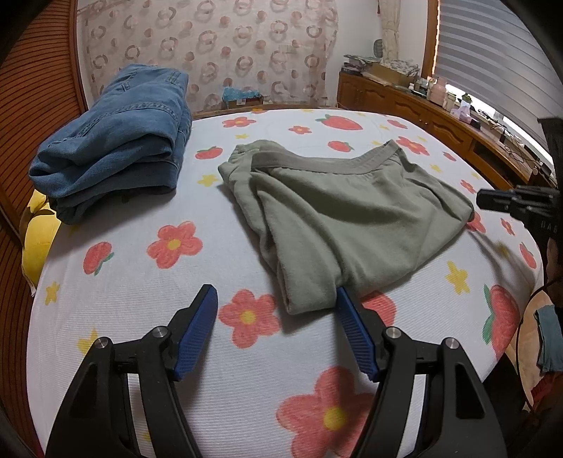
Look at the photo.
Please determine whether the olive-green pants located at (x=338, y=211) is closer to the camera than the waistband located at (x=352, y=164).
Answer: yes
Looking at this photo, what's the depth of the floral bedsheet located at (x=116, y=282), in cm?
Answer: roughly 12.2 cm
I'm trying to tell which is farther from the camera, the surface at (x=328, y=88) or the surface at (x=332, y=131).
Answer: the surface at (x=328, y=88)
